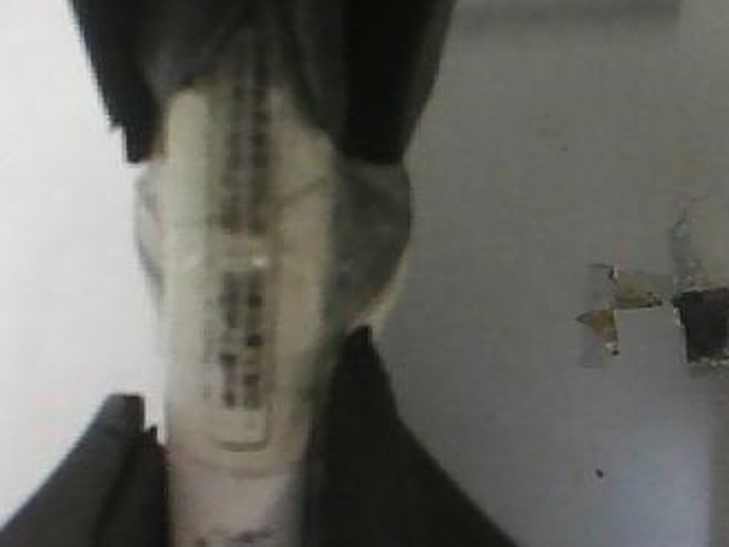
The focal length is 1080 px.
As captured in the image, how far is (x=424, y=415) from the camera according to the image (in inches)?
43.44

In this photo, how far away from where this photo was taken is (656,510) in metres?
1.03

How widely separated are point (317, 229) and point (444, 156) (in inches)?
43.43

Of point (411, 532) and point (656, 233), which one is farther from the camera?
point (656, 233)

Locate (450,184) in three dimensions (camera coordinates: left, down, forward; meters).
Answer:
(-0.092, -0.095, 1.179)

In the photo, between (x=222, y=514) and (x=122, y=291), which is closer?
(x=222, y=514)

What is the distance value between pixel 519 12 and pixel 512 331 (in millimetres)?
365

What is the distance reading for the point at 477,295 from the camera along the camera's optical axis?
113.4cm

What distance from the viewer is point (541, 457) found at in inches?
42.04

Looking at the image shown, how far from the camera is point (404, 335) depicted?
113.6cm

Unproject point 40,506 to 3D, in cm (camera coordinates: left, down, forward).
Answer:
(2.8, 2.0, 9.4)

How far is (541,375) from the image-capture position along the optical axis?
3.589 ft

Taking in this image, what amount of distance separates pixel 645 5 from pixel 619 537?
21.73 inches

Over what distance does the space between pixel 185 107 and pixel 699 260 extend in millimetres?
1061

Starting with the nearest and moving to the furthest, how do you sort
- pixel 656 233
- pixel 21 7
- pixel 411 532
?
1. pixel 411 532
2. pixel 21 7
3. pixel 656 233

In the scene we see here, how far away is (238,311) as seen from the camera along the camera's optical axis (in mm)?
97

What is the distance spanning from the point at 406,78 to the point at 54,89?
0.896 feet

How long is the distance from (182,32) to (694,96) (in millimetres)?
1129

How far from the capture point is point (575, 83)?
1.19m

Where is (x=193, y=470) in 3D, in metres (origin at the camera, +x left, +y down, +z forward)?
(0.016, 0.019, 0.104)

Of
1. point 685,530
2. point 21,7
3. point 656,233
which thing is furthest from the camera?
point 656,233

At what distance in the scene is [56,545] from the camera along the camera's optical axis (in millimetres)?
85

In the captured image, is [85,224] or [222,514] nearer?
[222,514]
